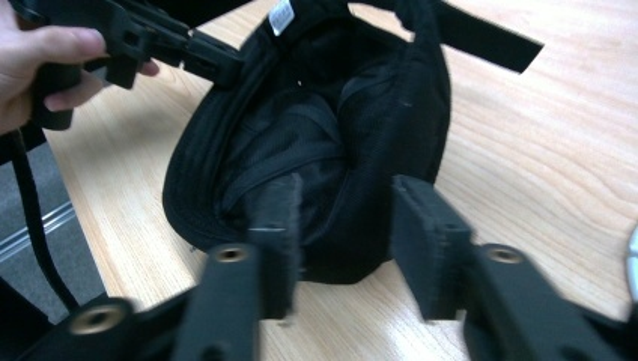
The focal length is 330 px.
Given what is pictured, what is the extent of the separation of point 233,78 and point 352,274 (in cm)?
16.6

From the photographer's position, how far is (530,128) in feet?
0.741

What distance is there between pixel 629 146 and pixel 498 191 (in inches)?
3.57

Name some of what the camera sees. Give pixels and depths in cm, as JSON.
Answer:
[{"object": "cap", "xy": [324, 127], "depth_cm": 21.8}]

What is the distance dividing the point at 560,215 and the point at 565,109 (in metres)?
0.098

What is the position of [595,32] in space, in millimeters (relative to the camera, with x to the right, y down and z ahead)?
(245, -131, 288)

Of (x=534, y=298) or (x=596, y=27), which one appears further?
(x=596, y=27)

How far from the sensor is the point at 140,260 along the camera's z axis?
20.0cm

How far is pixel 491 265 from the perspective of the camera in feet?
0.220

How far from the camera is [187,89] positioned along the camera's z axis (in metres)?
0.322

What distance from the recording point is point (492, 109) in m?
0.244

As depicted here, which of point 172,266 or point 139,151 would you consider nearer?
point 172,266

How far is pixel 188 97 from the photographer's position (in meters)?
0.312

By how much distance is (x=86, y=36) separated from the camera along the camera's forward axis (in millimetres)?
189

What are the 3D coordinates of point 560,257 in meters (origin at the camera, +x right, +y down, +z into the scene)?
(0.124, 0.040, 0.166)

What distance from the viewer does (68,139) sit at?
297 millimetres

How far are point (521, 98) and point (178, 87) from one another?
0.306 meters

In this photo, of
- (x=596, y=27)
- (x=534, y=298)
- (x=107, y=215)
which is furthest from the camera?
(x=596, y=27)
